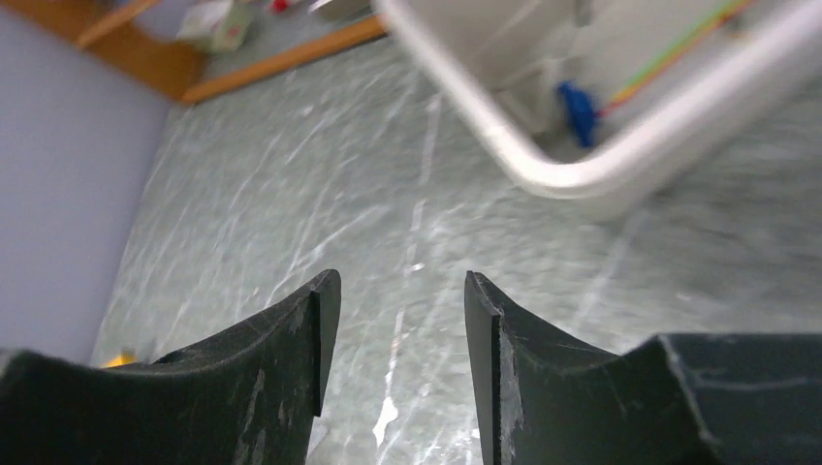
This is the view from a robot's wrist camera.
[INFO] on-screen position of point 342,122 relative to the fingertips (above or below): above
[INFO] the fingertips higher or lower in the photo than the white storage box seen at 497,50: lower
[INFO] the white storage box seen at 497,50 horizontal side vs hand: right
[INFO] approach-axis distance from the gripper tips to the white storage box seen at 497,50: 10.6 inches
